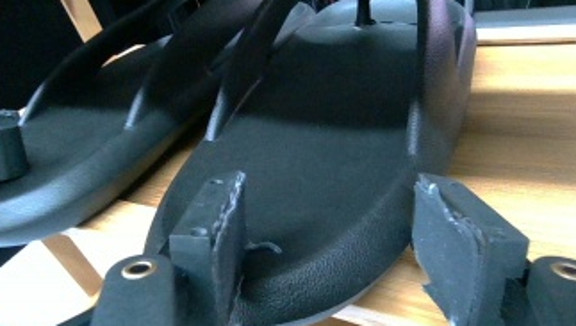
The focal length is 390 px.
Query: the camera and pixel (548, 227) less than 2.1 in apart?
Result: Nope.
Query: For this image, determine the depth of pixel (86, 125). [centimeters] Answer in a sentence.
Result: Pixel (86, 125) sits 20.1 cm from the camera.
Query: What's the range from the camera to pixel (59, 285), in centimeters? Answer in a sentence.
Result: The estimated depth of pixel (59, 285) from the camera is 41.3 cm.
